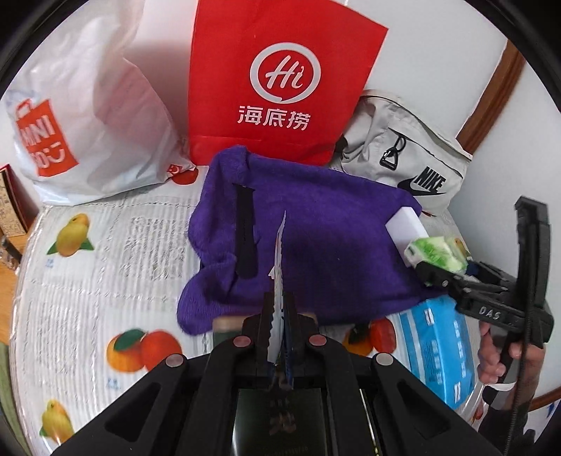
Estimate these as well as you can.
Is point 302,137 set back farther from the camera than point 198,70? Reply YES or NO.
YES.
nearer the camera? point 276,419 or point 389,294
Point 276,419.
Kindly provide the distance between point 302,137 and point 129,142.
0.228 m.
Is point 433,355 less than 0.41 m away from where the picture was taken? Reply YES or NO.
YES.
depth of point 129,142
0.173 m.
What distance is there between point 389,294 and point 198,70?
0.363 m.
